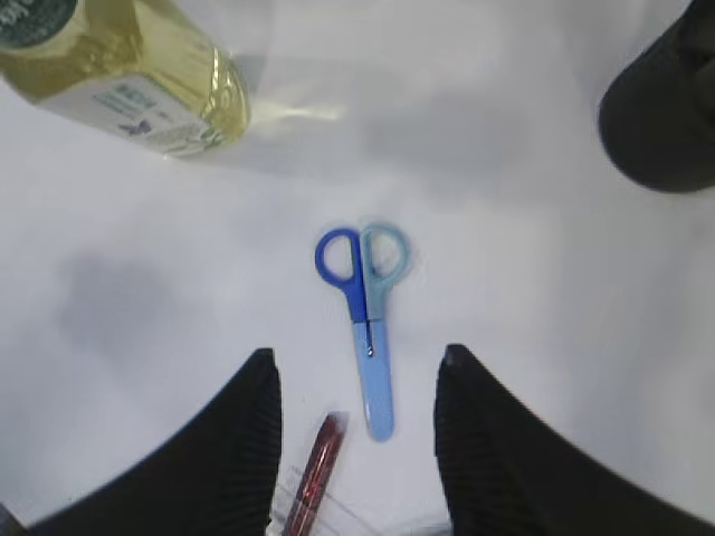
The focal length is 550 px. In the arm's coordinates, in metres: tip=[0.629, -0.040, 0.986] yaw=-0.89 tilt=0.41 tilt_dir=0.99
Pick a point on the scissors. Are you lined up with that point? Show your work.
Scissors: pixel (368, 324)
Spot straight below the gripper: (391, 278)
Error right in the image: about -0.013 m
Error up in the image: about -0.026 m
Image right, in the arm's axes = (cos(yaw), sin(yaw)) = (cos(-0.89), sin(-0.89)) = (0.629, -0.777)
Image up, in the arm's axes = (-sin(yaw), cos(yaw)) = (0.777, 0.629)
Move = error right * image right + error up * image up = -0.013 * (0.629, -0.777) + (-0.026) * (0.777, 0.629) = (-0.028, -0.006) m
Goal = tip + move = (0.629, -0.040) + (-0.028, -0.006) = (0.601, -0.046) m
Distance to move = sqrt((-0.028)^2 + (-0.006)^2) = 0.029 m
Lined up (within 0.02 m)? 0.029 >= 0.02, so no
